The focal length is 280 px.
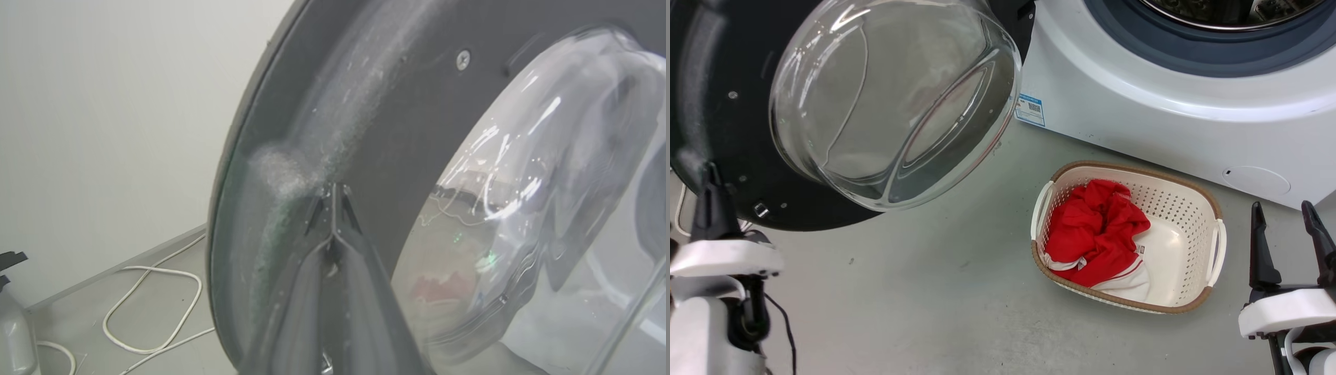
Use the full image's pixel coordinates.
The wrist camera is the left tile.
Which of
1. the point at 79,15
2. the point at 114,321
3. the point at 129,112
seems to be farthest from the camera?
the point at 114,321

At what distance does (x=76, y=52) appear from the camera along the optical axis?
0.463 m

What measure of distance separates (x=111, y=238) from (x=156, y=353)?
0.277m

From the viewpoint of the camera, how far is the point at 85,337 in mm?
629

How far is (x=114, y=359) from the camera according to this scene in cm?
59.4

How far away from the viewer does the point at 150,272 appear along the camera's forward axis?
2.584 ft

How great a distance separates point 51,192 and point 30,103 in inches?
7.15

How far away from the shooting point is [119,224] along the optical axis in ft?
2.112

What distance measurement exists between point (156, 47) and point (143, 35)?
0.026m

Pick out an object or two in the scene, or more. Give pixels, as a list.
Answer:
- dusty dark door [419,110]
- glass bowl [543,178]

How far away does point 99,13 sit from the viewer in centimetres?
45.1

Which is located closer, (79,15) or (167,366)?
(79,15)

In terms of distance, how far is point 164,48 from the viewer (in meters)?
0.522

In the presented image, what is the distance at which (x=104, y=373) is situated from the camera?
1.864 feet

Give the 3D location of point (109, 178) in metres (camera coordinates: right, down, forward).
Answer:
(-0.474, -0.018, 0.581)

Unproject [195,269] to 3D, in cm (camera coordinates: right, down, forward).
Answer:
(-39.1, 23.3, 79.6)

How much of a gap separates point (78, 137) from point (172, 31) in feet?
0.900
